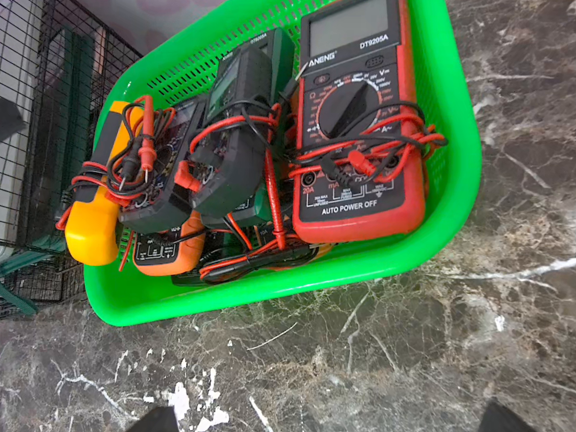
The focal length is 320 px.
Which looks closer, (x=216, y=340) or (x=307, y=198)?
(x=307, y=198)

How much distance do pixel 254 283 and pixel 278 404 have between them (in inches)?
5.76

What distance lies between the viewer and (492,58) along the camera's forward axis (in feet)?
0.919

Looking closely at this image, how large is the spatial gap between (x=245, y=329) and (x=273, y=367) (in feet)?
0.169

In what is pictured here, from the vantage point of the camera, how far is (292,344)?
12.51 inches

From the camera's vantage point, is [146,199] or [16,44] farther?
[16,44]

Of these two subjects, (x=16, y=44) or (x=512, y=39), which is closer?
(x=512, y=39)

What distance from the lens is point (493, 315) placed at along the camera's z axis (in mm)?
231

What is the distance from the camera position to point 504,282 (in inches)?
9.14

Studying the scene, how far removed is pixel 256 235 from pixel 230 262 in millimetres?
56

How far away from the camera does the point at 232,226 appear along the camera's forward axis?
277 mm

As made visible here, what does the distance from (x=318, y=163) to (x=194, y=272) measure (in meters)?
0.201

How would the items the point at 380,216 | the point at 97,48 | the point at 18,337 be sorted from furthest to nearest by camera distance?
the point at 18,337, the point at 97,48, the point at 380,216

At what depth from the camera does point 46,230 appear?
1.224 feet

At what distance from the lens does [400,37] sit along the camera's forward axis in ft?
0.740

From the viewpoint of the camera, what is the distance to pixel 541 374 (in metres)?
0.206

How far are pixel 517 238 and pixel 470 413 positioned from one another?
13.3 centimetres

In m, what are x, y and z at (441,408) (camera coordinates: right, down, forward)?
(0.123, 0.144, 0.234)

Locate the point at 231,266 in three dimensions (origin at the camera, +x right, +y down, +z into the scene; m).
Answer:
(-0.046, 0.041, 0.280)

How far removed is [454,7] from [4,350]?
0.820 m

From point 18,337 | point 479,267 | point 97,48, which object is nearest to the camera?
point 479,267

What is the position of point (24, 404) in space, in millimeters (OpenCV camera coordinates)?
(-407, 276, 536)

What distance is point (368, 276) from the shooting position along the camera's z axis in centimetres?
19.7
